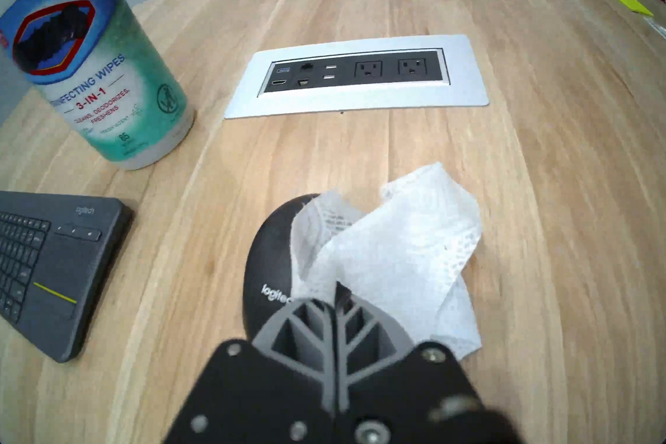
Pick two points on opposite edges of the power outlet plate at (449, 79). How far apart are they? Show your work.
Real size ≈ 24.7 cm
Opposite edges: (240, 81), (478, 69)
Size in pixels = √((478 − 240)² + (81 − 69)²) = 238 px
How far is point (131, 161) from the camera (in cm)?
25.2
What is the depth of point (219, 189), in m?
0.231
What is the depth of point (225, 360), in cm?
6.9
